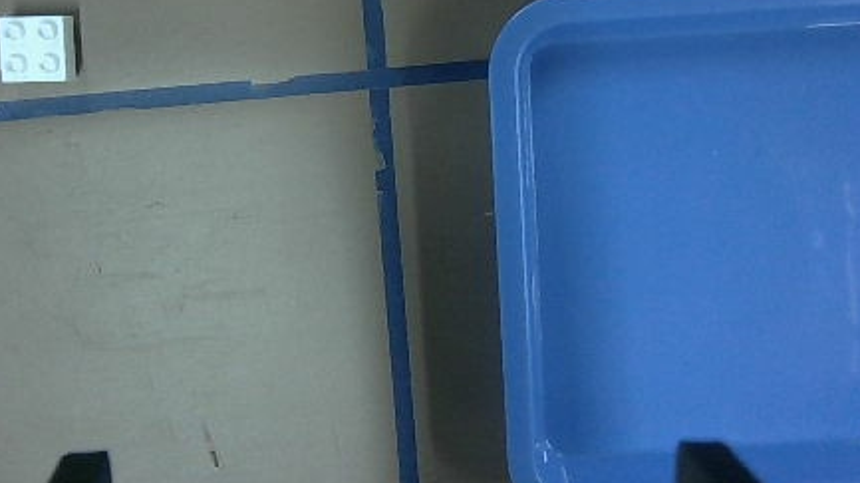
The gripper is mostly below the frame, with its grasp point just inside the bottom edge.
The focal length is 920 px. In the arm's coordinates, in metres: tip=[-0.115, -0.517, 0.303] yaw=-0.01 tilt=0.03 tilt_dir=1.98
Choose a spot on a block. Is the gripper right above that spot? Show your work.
Block: at (38, 44)
Going straight down, the gripper lands at: (351, 194)
Offset right in the image ≈ -0.151 m
Offset up in the image ≈ 0.079 m
Image right, in the arm's axes = (cos(yaw), sin(yaw)) = (cos(-0.01), sin(-0.01)) = (1.000, -0.010)
Image up, in the arm's axes = (-sin(yaw), cos(yaw)) = (0.010, 1.000)
Move = offset right × image right + offset up × image up = -0.151 × (1.000, -0.010) + 0.079 × (0.010, 1.000) = (-0.150, 0.081) m
Target = tip + move = (-0.115, -0.517) + (-0.150, 0.081) = (-0.265, -0.436) m
Distance to move = √((-0.150)² + 0.081²) = 0.170 m
Lined up (within 0.02 m)? 0.170 ≥ 0.02, so no
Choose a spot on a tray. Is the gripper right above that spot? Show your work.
Tray: at (721, 152)
Going straight down, the gripper lands at: (351, 194)
Offset right in the image ≈ 0.186 m
Offset up in the image ≈ 0.018 m
Image right, in the arm's axes = (cos(yaw), sin(yaw)) = (cos(-0.01), sin(-0.01)) = (1.000, -0.010)
Image up, in the arm's axes = (-sin(yaw), cos(yaw)) = (0.010, 1.000)
Move = offset right × image right + offset up × image up = 0.186 × (1.000, -0.010) + 0.018 × (0.010, 1.000) = (0.186, 0.016) m
Target = tip + move = (-0.115, -0.517) + (0.186, 0.016) = (0.071, -0.501) m
Distance to move = √(0.186² + 0.016²) = 0.187 m
Lined up (within 0.02 m)? 0.187 ≥ 0.02, so no
